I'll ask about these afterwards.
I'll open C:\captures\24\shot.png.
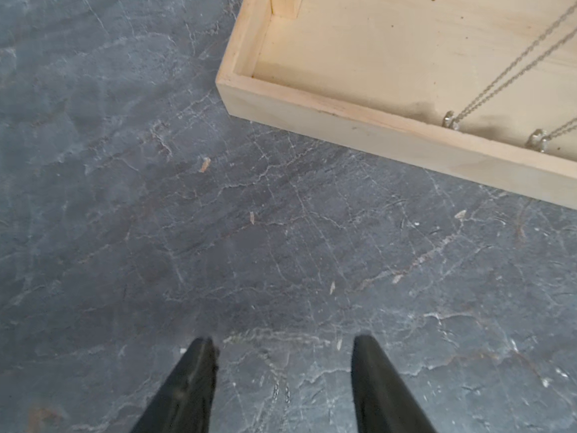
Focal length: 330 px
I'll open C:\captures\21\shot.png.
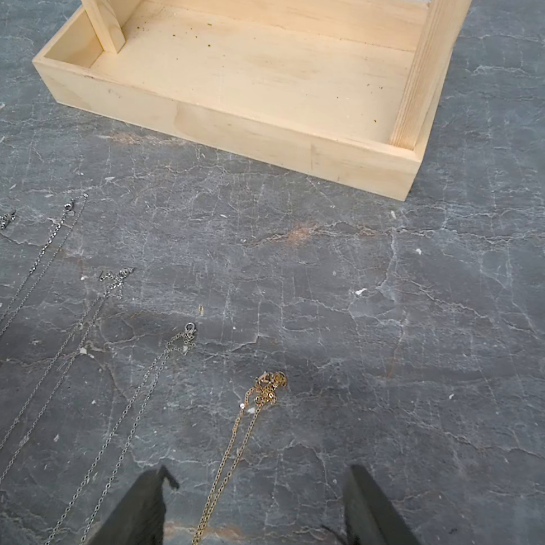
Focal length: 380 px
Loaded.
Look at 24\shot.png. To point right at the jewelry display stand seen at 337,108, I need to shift 1.1 inches right and 1.7 inches up.
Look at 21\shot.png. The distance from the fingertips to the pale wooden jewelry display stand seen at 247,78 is 12.5 inches.
